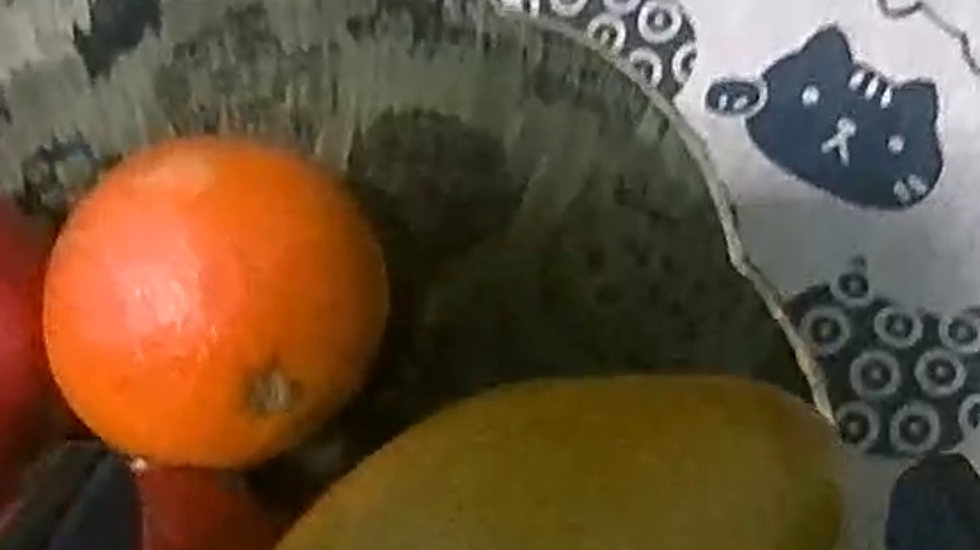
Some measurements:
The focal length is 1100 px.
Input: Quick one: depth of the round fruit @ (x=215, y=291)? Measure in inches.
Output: 6.7
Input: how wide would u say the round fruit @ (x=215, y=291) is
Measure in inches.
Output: 2.4
